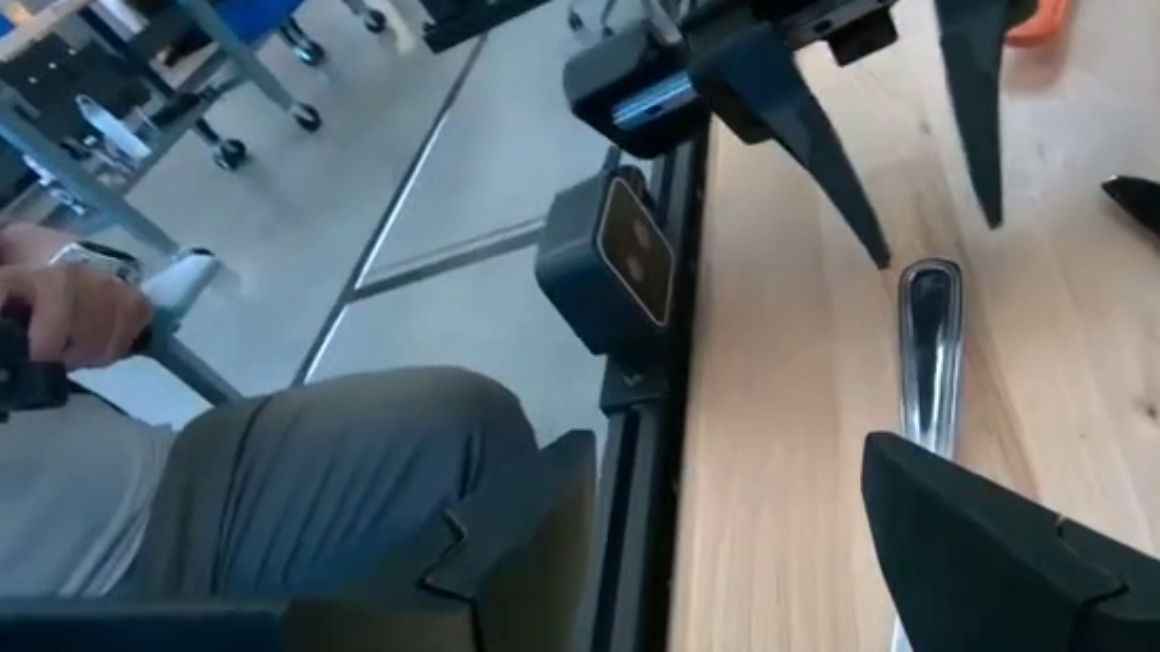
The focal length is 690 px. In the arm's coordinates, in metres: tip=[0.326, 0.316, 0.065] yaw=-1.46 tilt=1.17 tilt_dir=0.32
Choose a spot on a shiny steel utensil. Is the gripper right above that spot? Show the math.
Shiny steel utensil: pixel (931, 281)
Spot straight below the gripper: (863, 631)
Error right in the image ≈ 0.041 m
Error up in the image ≈ 0.103 m
Image right, in the arm's axes = (cos(yaw), sin(yaw)) = (cos(-1.46), sin(-1.46)) = (0.111, -0.994)
Image up, in the arm's axes = (-sin(yaw), cos(yaw)) = (0.994, 0.111)
Move = error right × image right + error up × image up = 0.041 × (0.111, -0.994) + 0.103 × (0.994, 0.111) = (0.107, -0.029) m
New position = tip + move = (0.326, 0.316) + (0.107, -0.029) = (0.433, 0.287) m
Distance to move = √(0.107² + (-0.029)²) = 0.111 m
Lined up (within 0.02 m)? 0.111 ≥ 0.02, so no
